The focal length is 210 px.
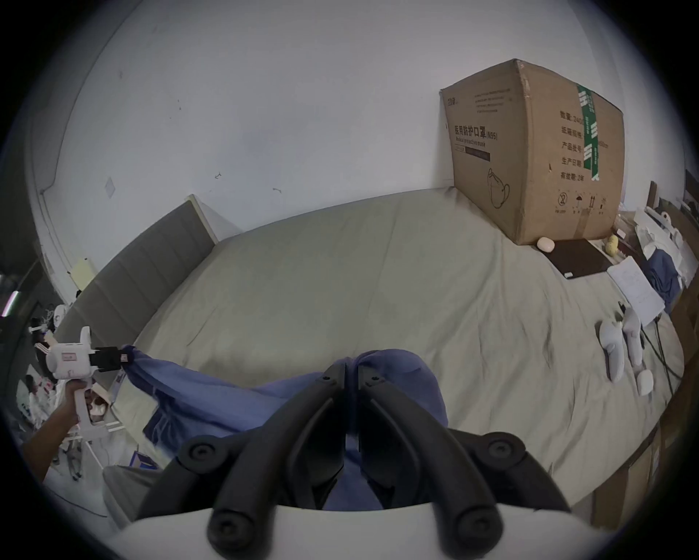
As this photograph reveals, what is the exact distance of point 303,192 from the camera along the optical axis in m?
1.036

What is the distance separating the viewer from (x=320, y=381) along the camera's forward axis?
0.295 ft

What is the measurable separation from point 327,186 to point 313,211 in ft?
0.502

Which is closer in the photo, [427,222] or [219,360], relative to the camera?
[219,360]

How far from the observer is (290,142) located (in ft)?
2.827

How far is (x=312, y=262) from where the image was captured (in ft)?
2.075

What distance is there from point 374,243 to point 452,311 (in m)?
0.339

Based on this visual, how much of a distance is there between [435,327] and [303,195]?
971 mm

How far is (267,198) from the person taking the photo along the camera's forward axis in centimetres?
106.5

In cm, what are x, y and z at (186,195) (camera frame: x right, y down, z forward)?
(-110.7, -58.0, 104.6)

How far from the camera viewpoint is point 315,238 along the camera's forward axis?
769 mm

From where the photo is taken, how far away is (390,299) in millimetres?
430

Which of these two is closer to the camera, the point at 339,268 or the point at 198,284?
the point at 339,268

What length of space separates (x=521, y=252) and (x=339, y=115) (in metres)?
0.924

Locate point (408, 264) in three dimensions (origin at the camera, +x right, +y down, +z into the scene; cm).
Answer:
(14.9, -4.0, 50.6)

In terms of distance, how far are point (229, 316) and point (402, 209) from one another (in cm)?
72.7

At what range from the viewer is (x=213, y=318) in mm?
550

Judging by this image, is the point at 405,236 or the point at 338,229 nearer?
the point at 405,236

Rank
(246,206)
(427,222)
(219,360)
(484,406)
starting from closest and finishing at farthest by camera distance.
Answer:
(484,406) → (219,360) → (427,222) → (246,206)

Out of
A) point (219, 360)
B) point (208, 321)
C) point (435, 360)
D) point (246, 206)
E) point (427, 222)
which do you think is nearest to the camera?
point (435, 360)

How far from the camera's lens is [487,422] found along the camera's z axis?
0.655 ft

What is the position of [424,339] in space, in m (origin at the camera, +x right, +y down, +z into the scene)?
(0.131, 0.103, 0.335)

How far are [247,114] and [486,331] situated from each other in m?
1.289
